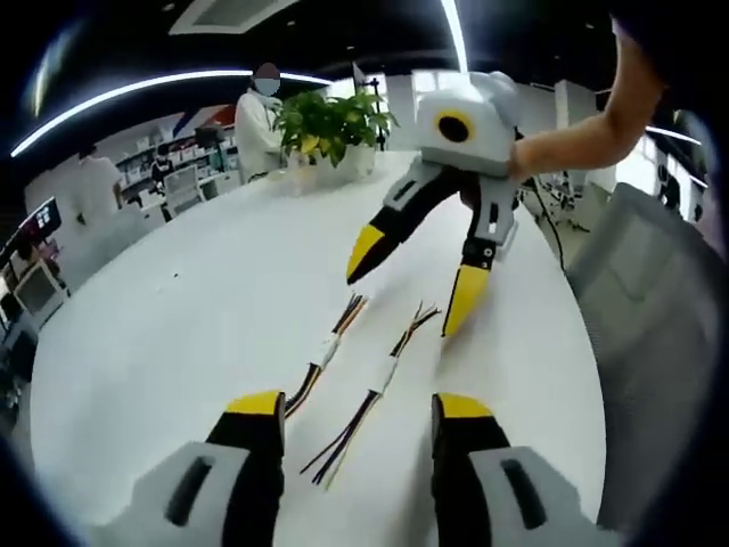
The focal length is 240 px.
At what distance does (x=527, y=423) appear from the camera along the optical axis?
4.60 inches

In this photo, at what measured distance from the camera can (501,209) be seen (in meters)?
0.148

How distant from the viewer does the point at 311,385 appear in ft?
0.544

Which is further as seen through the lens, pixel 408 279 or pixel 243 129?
pixel 243 129

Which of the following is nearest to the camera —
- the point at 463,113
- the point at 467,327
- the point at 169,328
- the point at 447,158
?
the point at 463,113

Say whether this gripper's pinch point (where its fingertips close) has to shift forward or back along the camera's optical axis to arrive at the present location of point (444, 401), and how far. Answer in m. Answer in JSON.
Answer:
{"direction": "back", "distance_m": 0.029}

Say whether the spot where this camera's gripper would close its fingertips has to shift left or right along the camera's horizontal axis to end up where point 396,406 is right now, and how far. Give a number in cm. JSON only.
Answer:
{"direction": "right", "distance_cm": 2.6}

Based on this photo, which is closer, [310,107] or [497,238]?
[497,238]

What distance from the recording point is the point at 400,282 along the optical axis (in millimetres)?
266

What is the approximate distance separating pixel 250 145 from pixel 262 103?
343 mm

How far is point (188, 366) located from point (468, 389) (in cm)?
24.8

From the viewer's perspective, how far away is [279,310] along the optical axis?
23.9 centimetres

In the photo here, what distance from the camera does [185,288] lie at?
0.290 meters

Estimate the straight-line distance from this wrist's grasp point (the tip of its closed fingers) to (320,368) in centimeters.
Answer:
6.2

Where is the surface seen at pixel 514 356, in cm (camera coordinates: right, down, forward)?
(12.9, 6.3, 16.7)

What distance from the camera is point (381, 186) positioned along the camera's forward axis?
65.0 cm

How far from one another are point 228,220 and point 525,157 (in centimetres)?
63.0

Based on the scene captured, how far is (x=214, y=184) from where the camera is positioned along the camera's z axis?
2607mm

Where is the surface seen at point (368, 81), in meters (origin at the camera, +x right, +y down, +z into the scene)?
(0.060, -1.885, 1.675)

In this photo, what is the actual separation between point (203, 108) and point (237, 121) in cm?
509.5

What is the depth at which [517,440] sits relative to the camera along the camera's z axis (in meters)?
0.109

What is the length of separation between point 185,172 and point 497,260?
3.263 m

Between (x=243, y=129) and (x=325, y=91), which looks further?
(x=325, y=91)

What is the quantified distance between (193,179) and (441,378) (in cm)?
332.7

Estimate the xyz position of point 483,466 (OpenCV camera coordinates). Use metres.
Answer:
(0.036, 0.055, 0.049)

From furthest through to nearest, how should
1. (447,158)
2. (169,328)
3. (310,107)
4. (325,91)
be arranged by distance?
(325,91) > (310,107) > (169,328) > (447,158)

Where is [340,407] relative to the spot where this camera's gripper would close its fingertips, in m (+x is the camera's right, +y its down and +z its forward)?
(-0.013, 0.036, 0.026)
